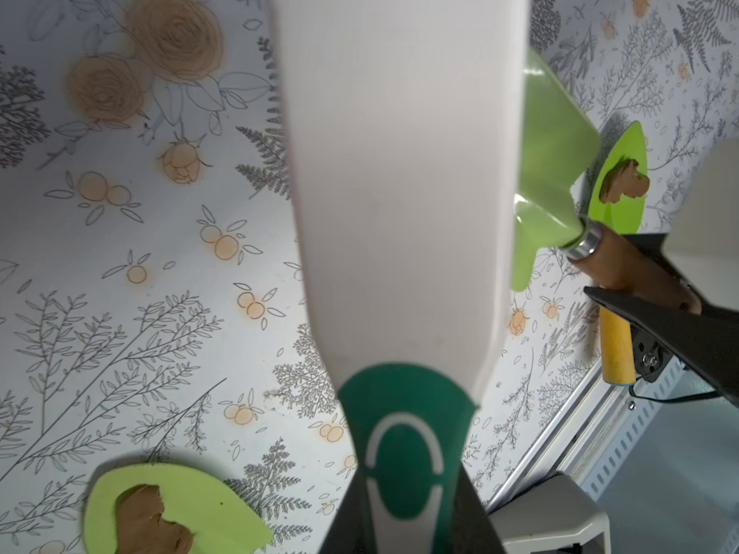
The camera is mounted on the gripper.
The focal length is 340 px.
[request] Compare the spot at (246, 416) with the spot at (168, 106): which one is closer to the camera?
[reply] the spot at (168, 106)
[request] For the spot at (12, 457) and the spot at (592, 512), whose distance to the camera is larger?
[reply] the spot at (592, 512)
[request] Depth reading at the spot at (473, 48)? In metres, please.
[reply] approximately 0.040 m
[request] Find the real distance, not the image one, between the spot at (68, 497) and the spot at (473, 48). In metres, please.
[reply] approximately 0.261 m
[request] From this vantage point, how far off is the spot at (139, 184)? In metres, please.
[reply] approximately 0.180 m
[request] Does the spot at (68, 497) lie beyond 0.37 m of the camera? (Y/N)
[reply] N
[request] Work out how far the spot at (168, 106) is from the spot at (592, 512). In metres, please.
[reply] approximately 0.408 m
